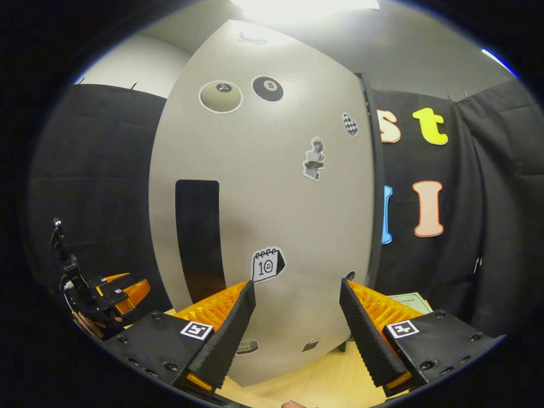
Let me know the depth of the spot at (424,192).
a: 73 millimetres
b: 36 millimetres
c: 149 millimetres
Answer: c
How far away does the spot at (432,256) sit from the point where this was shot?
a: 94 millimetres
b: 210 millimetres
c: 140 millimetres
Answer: c
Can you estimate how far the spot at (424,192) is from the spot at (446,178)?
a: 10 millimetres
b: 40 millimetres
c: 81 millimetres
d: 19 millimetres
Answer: b
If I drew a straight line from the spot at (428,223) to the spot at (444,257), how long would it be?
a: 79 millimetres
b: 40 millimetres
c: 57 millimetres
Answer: c
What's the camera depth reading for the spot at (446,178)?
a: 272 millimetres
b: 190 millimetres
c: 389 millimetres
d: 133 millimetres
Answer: d
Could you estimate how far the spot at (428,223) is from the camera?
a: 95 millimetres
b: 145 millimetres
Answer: b
